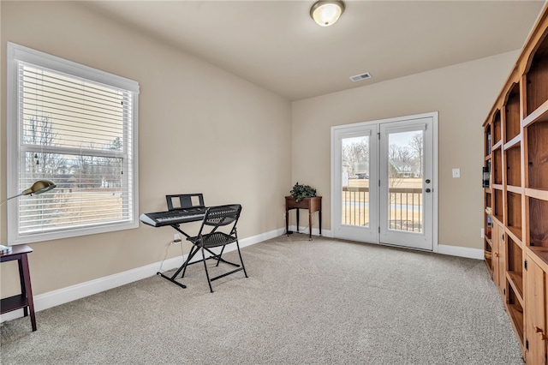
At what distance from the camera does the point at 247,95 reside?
432 cm

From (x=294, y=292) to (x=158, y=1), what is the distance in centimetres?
298

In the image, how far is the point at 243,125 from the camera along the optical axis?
425cm

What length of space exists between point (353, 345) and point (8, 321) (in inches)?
103

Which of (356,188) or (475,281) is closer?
(475,281)

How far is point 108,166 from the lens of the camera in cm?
268

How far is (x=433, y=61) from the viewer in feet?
11.6

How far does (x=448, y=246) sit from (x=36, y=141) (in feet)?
16.2

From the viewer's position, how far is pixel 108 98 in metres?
2.66

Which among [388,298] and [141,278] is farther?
[141,278]

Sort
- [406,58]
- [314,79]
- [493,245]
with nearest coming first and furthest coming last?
[493,245] < [406,58] < [314,79]

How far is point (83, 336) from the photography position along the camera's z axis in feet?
6.16

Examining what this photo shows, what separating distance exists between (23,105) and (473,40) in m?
4.52

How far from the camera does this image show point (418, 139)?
3.96 meters

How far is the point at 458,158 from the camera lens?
3.66 metres

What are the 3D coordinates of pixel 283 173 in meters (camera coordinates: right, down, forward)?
(0.19, -0.18, 5.16)

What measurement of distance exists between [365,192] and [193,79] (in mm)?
3197

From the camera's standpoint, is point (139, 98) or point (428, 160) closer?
point (139, 98)

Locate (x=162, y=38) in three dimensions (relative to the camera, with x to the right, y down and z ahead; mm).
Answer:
(-1279, -1642, 3006)

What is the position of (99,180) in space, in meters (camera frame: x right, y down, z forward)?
(-1.74, -0.02, 2.62)

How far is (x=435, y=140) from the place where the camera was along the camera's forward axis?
12.5 feet

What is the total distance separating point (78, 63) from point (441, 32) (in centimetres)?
369

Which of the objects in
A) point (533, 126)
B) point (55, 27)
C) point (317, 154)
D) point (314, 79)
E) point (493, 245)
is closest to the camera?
point (533, 126)
